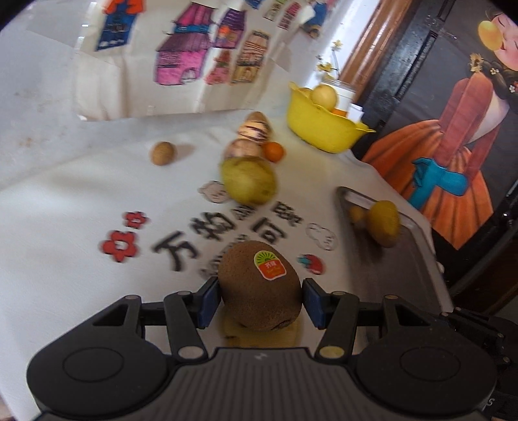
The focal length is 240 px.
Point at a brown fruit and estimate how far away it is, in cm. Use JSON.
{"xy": [263, 304], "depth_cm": 12.5}
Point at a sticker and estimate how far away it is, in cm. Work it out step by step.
Position in the image: (267, 262)
Edge pixels: (259, 251), (278, 278)
Size in pixels = sqrt((278 - 259)**2 + (278 - 251)**2) = 33 px
Actual size ~ 2.0 cm
Distance = focal length * actual size / size in pixels = 240 * 2.0 / 33 = 14.5 cm
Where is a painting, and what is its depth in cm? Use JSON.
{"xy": [180, 60], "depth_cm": 22.8}
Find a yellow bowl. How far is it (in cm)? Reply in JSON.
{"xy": [333, 133], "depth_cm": 45.6}
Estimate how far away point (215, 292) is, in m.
0.128
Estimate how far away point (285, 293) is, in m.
0.129
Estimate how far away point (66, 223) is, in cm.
14.7
